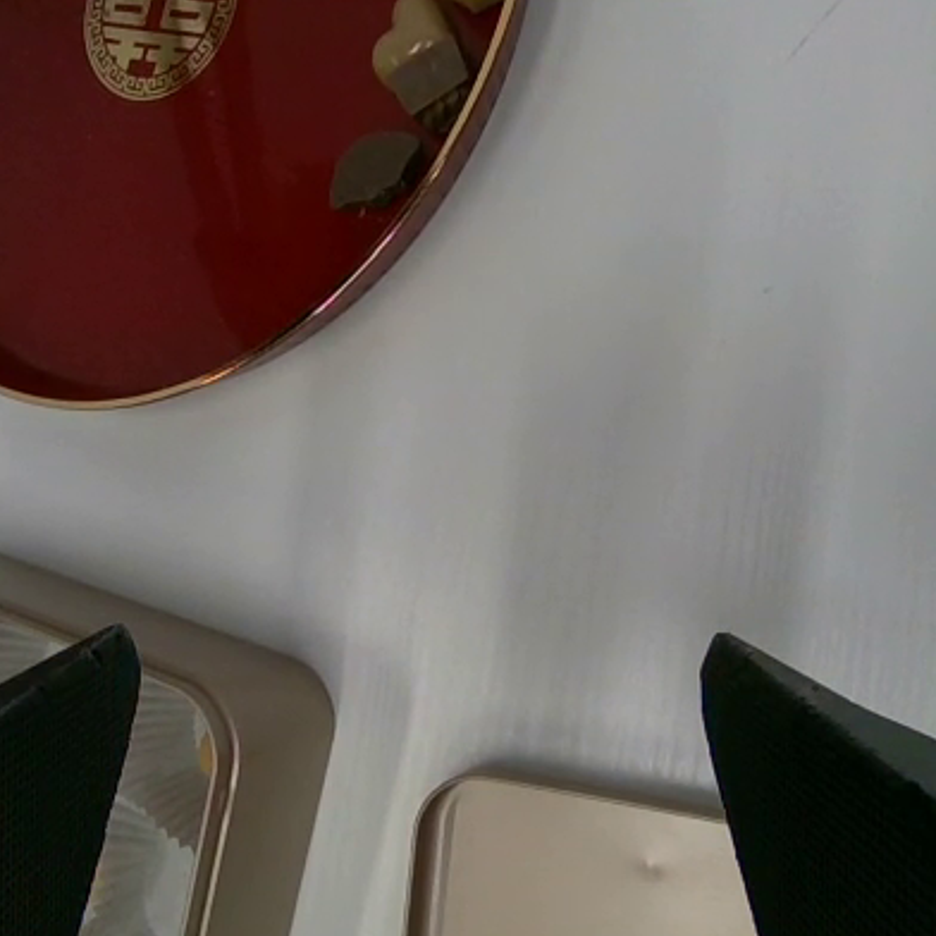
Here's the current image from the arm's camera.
If you covered the half of the photo that does show the part of the plate at pixel (146, 242), which half would stay visible, right or left? Answer in JSON. Answer: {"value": "right"}
For the slowest grab of the plate at pixel (146, 242), should the gripper parked at the left or right edge of the picture be used? Answer in JSON. Answer: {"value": "right"}
